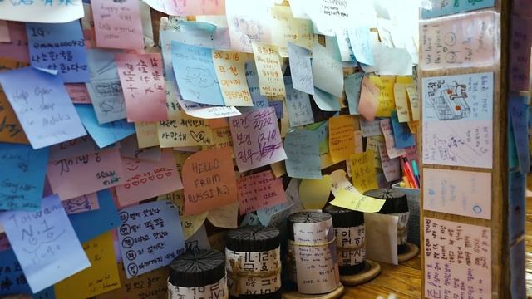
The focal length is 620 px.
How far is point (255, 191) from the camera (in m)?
0.806
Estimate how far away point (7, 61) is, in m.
0.609
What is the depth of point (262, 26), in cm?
78.9
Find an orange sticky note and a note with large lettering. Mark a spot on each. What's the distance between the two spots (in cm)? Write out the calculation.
Orange sticky note: at (209, 180), depth ≈ 74.3 cm
Note with large lettering: at (157, 233), depth ≈ 71.3 cm
Gap in the image plane ≈ 8.2 cm
Depth gap = 74.3 - 71.3 = 3.0 cm
Total distance = √(gap in the image plane² + depth gap²) = √(8.2² + 3.0²) = 8.7 cm
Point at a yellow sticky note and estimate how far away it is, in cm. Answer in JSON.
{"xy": [232, 77], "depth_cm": 75.8}
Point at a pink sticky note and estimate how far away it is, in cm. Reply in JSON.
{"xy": [86, 174], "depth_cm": 65.4}
